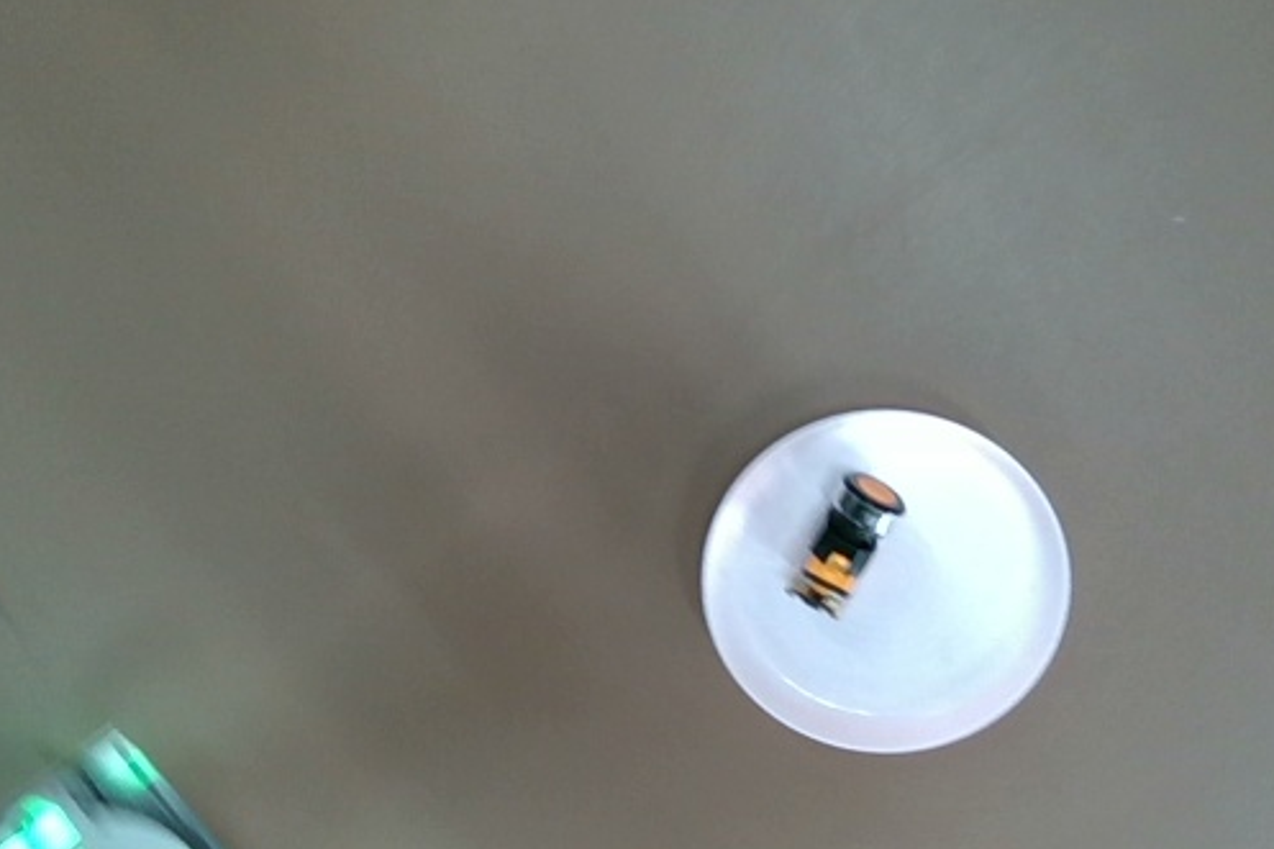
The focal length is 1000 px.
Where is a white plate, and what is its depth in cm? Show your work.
Position in the image: (947, 632)
Edge pixels: (703, 582), (1070, 582)
Size in pixels = 1070 − 703 = 367 px
Real size ≈ 18.7 cm
Depth = focal length × real size ÷ size in pixels = 1000 × 18.7 ÷ 367 = 51.0 cm
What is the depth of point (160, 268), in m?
0.55
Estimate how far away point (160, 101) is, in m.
0.52
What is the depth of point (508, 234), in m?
0.51
